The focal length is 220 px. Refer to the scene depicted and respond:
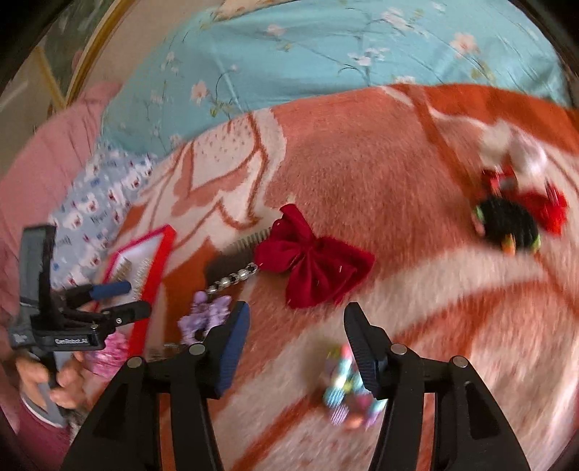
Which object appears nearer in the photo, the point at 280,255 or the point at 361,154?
the point at 280,255

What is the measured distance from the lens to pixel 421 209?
0.596 feet

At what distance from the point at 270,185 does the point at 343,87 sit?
24.3cm

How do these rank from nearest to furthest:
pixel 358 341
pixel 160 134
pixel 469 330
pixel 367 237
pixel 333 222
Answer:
pixel 358 341
pixel 469 330
pixel 367 237
pixel 333 222
pixel 160 134

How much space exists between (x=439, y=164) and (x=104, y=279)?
628mm

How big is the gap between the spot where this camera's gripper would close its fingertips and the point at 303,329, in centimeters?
5.4

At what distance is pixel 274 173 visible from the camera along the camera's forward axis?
1.157ft

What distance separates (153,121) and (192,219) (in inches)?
15.56

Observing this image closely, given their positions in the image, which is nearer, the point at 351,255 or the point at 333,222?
the point at 351,255

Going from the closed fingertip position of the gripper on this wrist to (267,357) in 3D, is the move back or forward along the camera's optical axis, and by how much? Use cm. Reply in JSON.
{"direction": "forward", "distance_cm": 4.2}

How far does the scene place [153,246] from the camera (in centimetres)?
37.7

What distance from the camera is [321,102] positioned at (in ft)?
1.085

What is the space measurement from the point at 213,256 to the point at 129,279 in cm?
21.2

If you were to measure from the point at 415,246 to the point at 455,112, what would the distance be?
0.276 metres

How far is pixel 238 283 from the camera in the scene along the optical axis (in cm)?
25.7

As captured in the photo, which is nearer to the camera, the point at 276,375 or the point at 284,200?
the point at 276,375

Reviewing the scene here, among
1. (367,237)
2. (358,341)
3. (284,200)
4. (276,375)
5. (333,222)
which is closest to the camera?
(358,341)

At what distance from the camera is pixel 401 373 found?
6.0 cm

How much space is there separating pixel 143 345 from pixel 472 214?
0.415 meters

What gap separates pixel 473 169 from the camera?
17.5 cm

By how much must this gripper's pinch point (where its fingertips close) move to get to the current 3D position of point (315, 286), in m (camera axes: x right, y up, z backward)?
(0.017, 0.005, -0.053)

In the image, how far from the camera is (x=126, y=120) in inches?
18.83

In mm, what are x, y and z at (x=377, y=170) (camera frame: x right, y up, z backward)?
(99, 93, -240)

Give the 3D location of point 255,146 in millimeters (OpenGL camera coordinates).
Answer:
(-74, 198, -399)

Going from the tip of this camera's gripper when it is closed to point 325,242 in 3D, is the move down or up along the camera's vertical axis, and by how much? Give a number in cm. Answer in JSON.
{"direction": "up", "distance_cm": 4.2}

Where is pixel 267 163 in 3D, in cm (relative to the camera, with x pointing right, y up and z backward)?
(-4.6, 15.1, -37.4)

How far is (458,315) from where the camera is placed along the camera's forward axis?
0.120m
